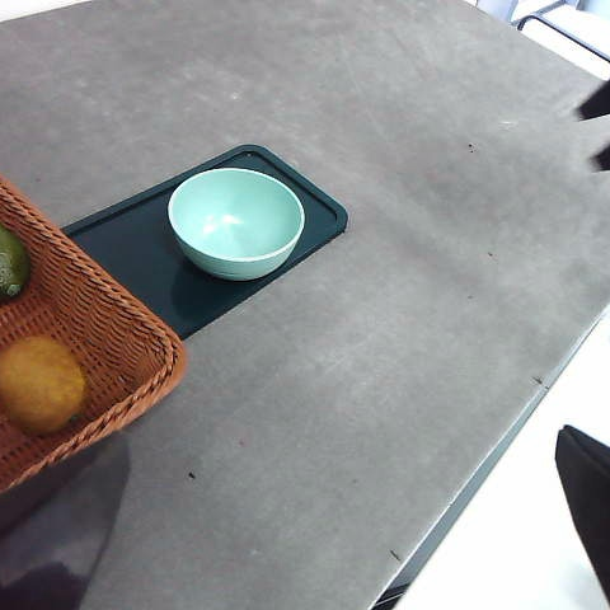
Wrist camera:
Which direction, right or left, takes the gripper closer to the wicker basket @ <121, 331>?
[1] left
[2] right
1
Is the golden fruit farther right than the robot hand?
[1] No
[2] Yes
1
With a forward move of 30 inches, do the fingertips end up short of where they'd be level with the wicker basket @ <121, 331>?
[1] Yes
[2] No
2
